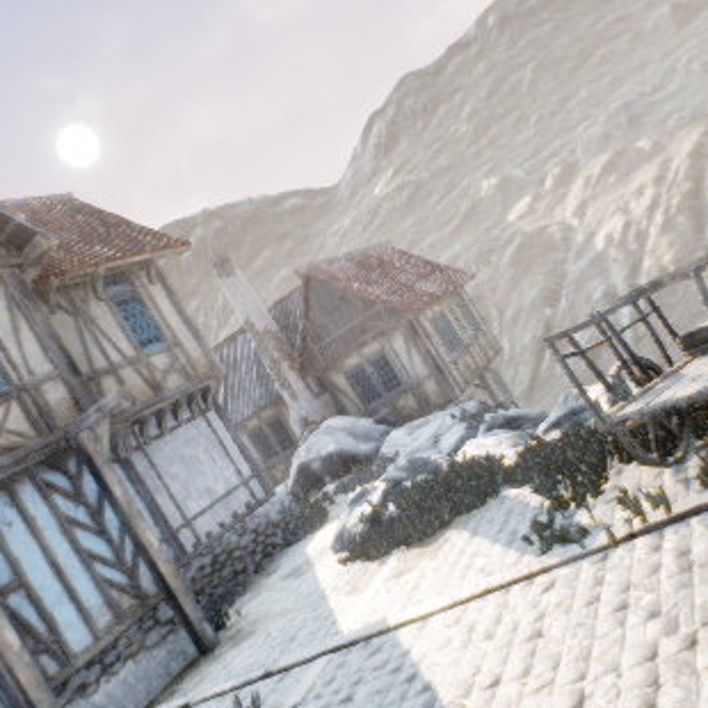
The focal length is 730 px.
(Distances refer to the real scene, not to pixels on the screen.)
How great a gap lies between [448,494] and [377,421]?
36.0 ft

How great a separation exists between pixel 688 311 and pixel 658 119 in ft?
104

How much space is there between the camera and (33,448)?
10.8 meters

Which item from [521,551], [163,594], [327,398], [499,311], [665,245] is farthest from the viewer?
[499,311]

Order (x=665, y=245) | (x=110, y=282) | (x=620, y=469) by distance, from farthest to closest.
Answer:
(x=665, y=245) → (x=110, y=282) → (x=620, y=469)

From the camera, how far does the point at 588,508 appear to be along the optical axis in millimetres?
7274

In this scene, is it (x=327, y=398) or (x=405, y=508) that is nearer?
(x=405, y=508)

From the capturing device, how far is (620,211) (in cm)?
5676

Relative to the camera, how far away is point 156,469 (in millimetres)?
14571

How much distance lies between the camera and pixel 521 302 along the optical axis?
56220 mm

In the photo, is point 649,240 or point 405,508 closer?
point 405,508

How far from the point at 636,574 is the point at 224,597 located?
975 cm

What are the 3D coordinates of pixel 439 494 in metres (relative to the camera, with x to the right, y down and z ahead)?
(1.25, 2.07, 10.76)

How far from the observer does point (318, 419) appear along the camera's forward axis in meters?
23.9

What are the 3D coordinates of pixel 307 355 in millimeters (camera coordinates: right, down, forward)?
(-1563, 53, 24221)

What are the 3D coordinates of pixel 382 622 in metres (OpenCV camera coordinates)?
(0.31, 2.93, 7.96)

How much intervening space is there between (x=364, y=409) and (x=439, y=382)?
9.24 ft

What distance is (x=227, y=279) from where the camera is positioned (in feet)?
80.2

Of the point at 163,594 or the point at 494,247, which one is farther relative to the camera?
the point at 494,247

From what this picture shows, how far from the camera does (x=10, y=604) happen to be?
979 cm

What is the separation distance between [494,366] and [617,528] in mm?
20525

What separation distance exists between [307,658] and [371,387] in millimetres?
15708

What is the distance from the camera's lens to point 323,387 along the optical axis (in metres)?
24.4
